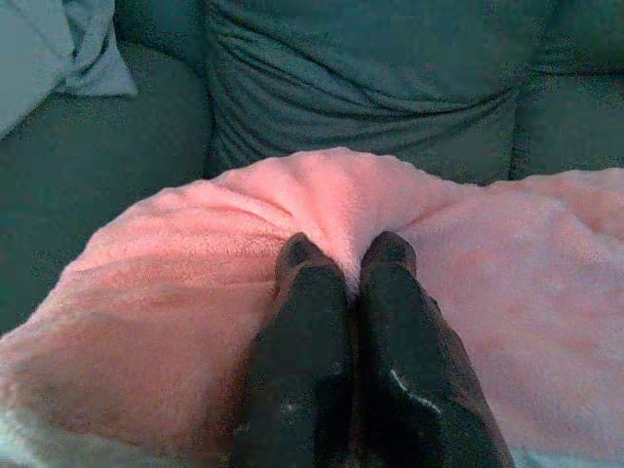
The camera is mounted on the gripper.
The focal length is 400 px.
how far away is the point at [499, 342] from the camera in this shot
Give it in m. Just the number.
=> 0.093
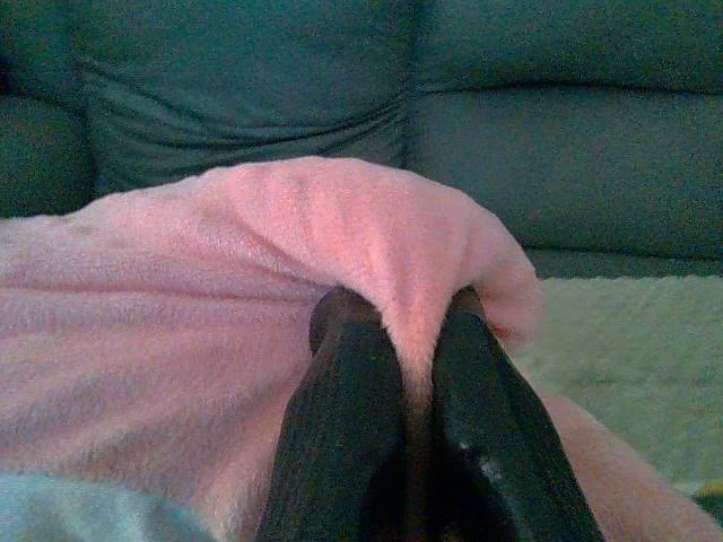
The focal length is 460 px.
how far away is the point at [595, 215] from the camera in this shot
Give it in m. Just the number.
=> 0.617
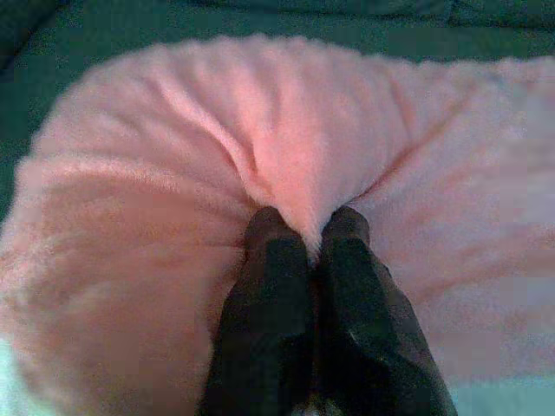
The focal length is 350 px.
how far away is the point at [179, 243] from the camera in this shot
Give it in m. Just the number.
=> 0.088
